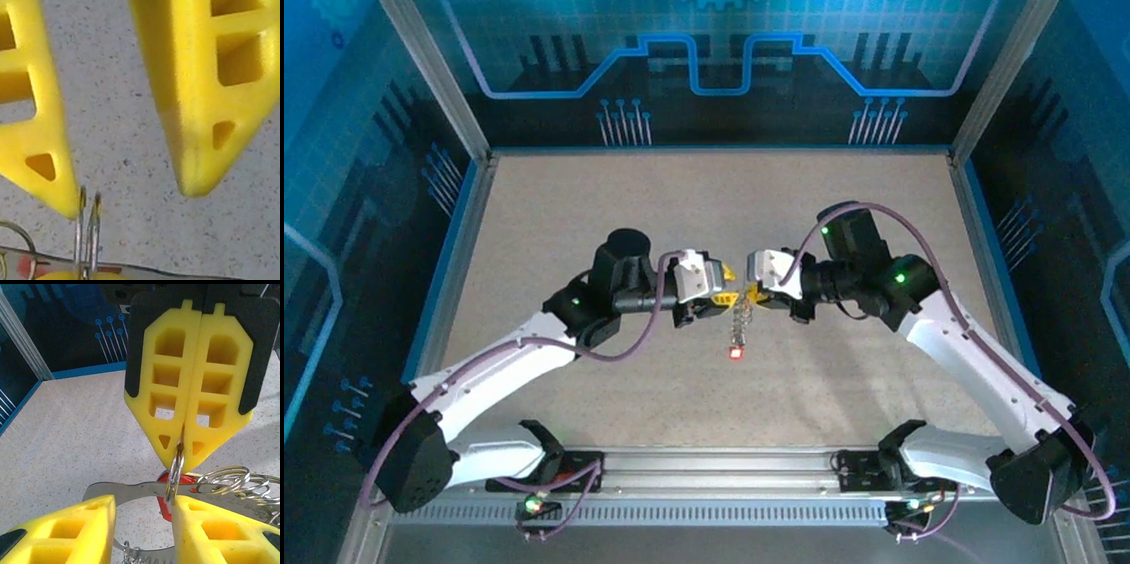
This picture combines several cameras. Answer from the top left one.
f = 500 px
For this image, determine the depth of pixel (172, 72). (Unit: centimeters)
10.4
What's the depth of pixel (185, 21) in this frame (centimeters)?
9.4
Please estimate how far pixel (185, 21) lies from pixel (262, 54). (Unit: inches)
0.7
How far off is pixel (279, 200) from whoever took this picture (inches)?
17.1
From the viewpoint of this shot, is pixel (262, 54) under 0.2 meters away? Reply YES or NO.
YES
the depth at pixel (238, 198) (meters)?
0.421
